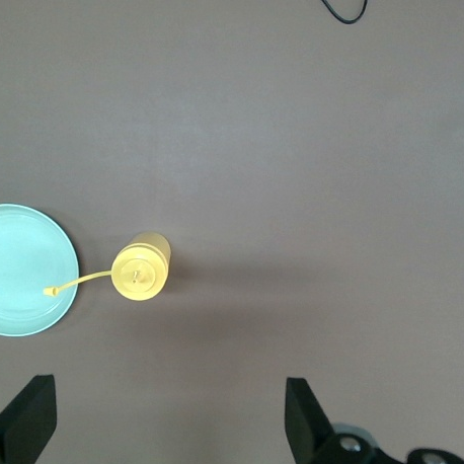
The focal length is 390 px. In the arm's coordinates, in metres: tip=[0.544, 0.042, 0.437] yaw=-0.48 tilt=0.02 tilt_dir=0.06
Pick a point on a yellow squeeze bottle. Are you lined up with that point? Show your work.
Yellow squeeze bottle: pixel (140, 268)
Where the gripper would land: (184, 254)
Gap right in the image: about -0.047 m
Gap up in the image: about 0.006 m, ignoring height (the point only appears below the landing spot because of the viewpoint)
Image right, in the arm's axes = (cos(yaw), sin(yaw)) = (cos(-0.48), sin(-0.48)) = (0.887, -0.462)
Image up, in the arm's axes = (-sin(yaw), cos(yaw)) = (0.462, 0.887)
Move = gap right * image right + gap up * image up = -0.047 * (0.887, -0.462) + 0.006 * (0.462, 0.887) = (-0.039, 0.027) m
New position = tip + move = (0.544, 0.042) + (-0.039, 0.027) = (0.505, 0.069) m
Distance to move = sqrt((-0.039)^2 + 0.027^2) = 0.047 m
Lined up (within 0.02 m)? 0.047 >= 0.02, so no
